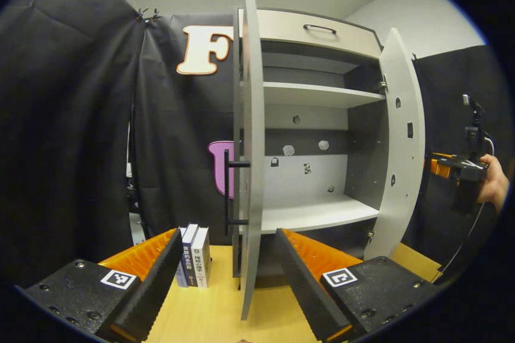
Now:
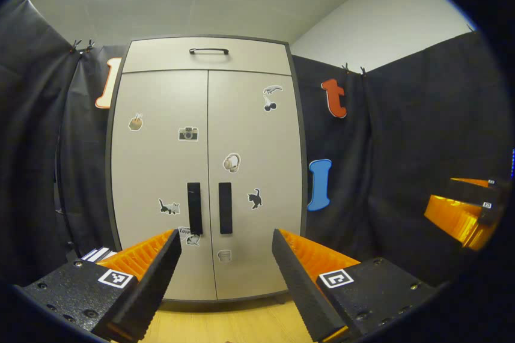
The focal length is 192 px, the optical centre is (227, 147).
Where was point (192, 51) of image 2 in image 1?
[306, 27]
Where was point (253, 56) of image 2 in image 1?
[354, 39]
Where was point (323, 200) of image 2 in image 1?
hidden
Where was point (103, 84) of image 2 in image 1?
[182, 52]
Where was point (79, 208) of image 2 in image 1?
[155, 179]
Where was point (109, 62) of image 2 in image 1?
[185, 29]
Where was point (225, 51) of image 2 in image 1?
[333, 31]
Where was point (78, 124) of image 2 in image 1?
[154, 91]
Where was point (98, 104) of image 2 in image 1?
[181, 70]
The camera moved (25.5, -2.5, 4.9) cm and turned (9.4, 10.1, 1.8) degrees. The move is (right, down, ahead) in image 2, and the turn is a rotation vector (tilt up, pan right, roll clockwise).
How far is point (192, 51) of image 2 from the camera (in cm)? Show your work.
Same point in image 1: (306, 27)
Lens distortion: too large to triangulate
Estimated depth ≈ 50.8 cm
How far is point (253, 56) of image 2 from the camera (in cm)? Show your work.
Same point in image 1: (354, 39)
Lens distortion: too large to triangulate
Estimated depth ≈ 54.5 cm
